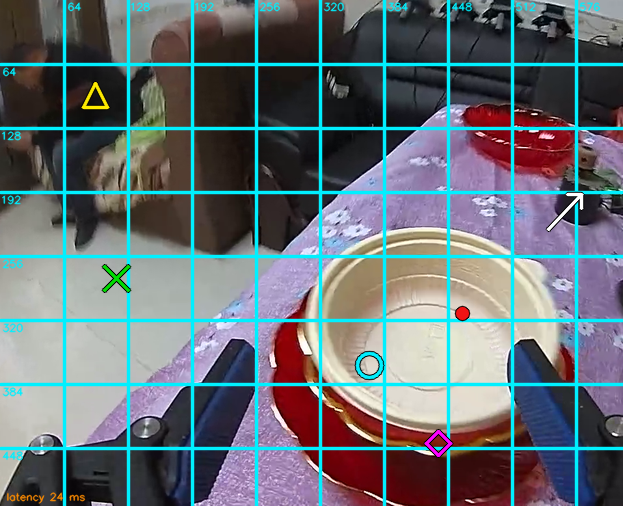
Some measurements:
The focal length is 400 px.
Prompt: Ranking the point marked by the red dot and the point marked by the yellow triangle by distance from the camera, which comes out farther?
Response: point marked by the yellow triangle

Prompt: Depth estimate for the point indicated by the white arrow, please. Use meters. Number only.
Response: 0.376

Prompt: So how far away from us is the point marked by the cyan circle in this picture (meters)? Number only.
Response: 0.219

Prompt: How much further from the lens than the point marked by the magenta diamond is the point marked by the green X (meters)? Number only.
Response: 1.372

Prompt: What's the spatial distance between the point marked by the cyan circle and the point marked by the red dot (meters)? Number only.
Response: 0.067

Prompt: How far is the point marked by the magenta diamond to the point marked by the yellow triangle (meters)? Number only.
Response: 1.900

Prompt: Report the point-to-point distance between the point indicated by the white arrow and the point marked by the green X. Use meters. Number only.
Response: 1.633

